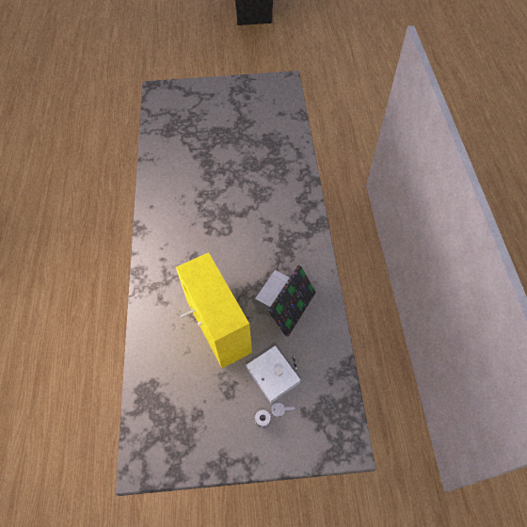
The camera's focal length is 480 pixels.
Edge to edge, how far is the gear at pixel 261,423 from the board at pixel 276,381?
22 mm
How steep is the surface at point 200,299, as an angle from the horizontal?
1°
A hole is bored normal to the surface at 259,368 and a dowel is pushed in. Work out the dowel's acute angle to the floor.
90°
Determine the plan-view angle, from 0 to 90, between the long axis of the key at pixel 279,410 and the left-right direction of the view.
3°
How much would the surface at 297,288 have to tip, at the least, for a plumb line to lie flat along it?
28°
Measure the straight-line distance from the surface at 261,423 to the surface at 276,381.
90 mm
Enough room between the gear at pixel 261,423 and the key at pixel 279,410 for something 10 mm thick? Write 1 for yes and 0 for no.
0
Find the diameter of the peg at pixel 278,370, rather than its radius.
18 mm
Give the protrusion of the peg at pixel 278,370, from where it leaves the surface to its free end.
16 mm
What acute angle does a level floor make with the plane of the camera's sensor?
31°
